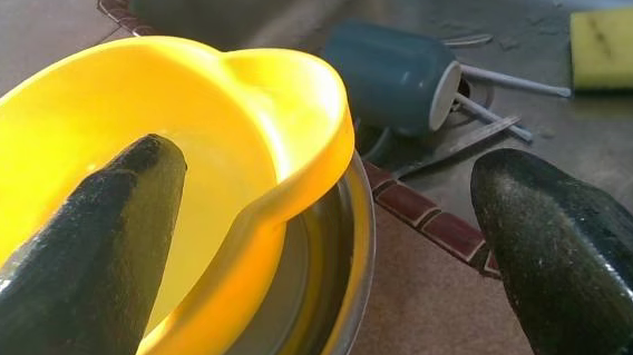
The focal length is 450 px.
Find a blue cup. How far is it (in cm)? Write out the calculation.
Location: (395, 80)
Opposite edges: (373, 125), (399, 31)
Apparent size = √((399 − 373)² + (125 − 31)²) = 98 px
True size ≈ 7.5 cm
Depth = focal length × true size / apparent size = 450 × 7.5 / 98 = 34.4 cm
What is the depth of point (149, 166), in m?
0.083
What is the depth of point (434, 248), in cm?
14.5
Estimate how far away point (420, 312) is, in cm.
13.5
